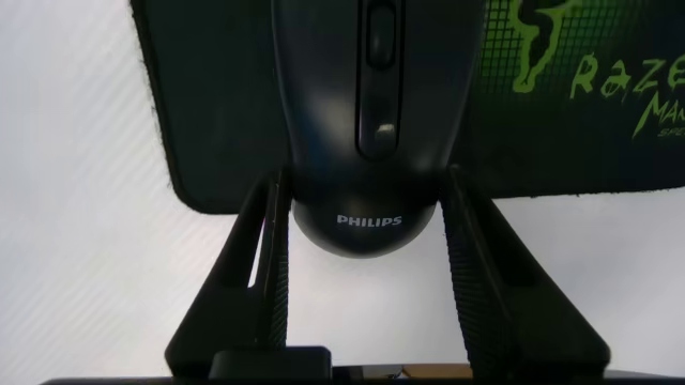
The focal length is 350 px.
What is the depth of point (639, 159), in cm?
17.5
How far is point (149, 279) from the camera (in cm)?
18.3
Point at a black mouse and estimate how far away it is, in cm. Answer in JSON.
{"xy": [377, 55], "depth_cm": 8.8}
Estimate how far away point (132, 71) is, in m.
0.14
